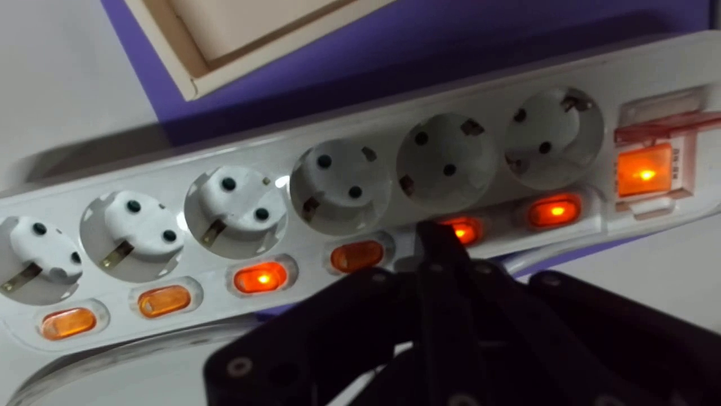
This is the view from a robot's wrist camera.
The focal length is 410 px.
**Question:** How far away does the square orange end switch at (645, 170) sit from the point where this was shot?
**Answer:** 167 mm

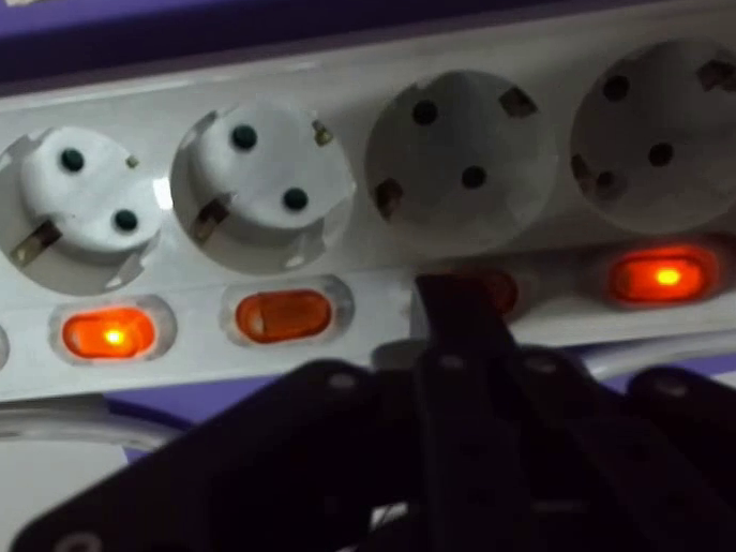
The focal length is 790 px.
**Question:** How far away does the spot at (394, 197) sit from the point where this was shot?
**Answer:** 179 mm

